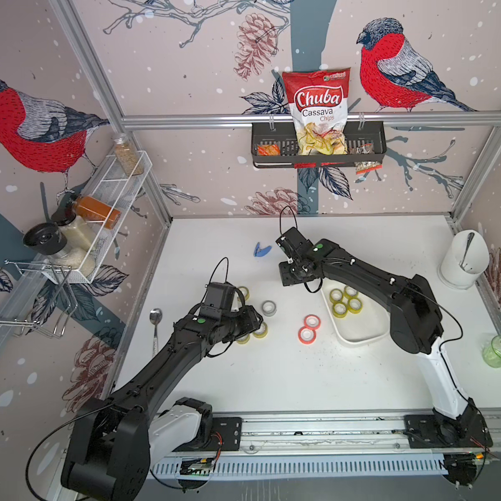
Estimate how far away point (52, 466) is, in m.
0.70
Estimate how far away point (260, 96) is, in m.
0.93
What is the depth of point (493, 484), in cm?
68.8
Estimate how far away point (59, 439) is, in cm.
38.4
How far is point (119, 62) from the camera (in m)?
0.81
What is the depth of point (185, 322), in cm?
61.3
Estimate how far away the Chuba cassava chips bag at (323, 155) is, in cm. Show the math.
Opposite edges: (300, 155), (346, 155)
Actual size ≈ 13.6 cm
Size in the image = 346 - 300 = 46 px
Focal length ≈ 300 px
Distance = focal length × actual size / size in the image = 300 × 13.6 / 46 = 88.7 cm
